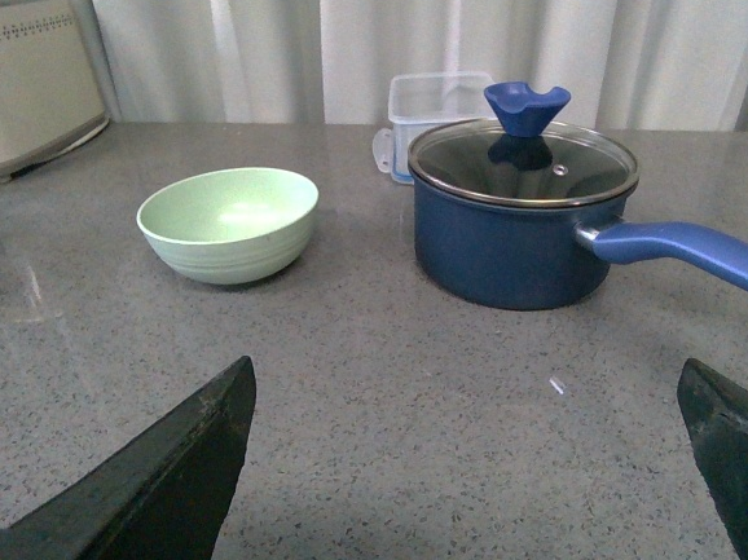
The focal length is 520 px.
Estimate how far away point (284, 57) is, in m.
0.71
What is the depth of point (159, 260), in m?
0.42
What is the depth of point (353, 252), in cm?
43.4
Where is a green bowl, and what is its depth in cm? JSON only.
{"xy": [229, 225], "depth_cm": 44.8}
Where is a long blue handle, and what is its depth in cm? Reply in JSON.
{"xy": [705, 264], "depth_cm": 25.9}
